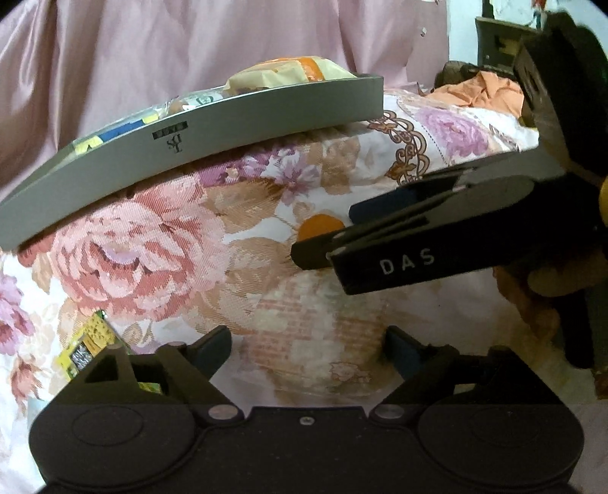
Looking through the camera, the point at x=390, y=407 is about 60 mm away.
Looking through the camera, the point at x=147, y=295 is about 179 mm away.
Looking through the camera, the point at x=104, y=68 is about 293 mm away.
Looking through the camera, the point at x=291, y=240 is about 211 mm away.
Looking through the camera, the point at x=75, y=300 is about 168 mm away.
